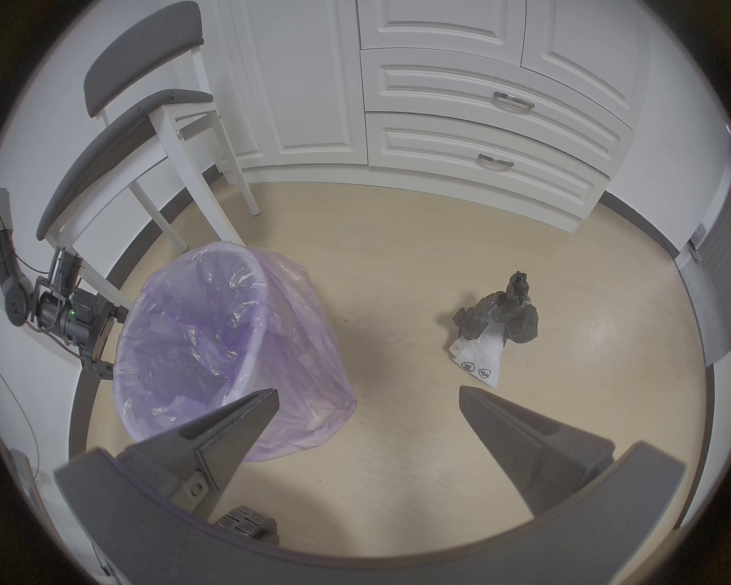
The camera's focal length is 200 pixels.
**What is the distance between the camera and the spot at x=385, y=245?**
approximately 0.508 m

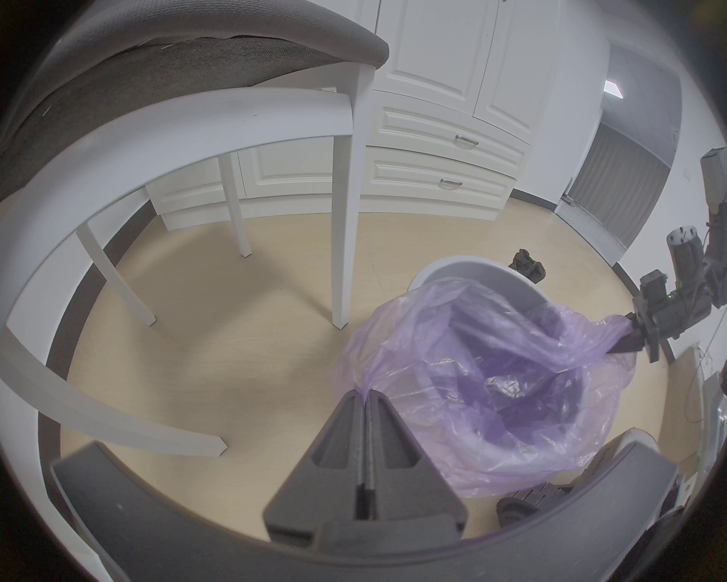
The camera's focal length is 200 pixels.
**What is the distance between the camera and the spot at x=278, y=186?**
approximately 0.604 m

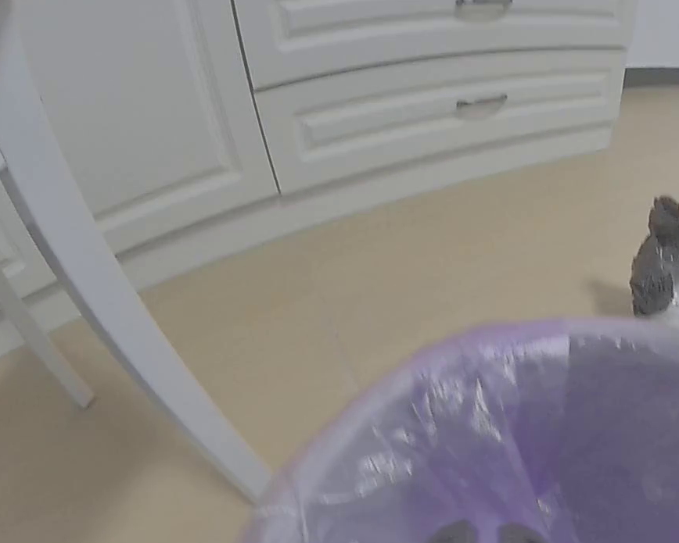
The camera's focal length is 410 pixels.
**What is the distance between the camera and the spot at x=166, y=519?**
approximately 0.383 m

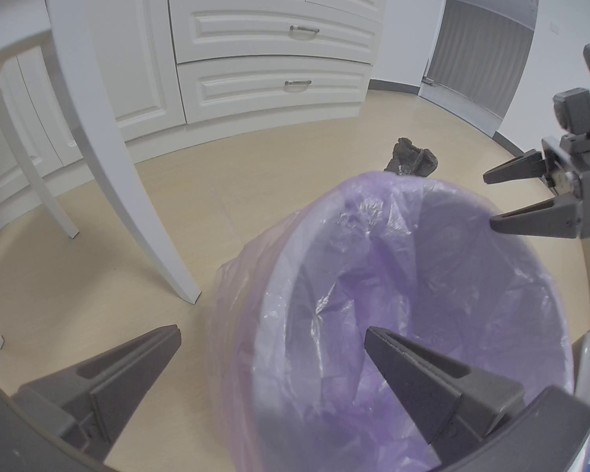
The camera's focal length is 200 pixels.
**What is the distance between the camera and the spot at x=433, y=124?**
approximately 1.121 m

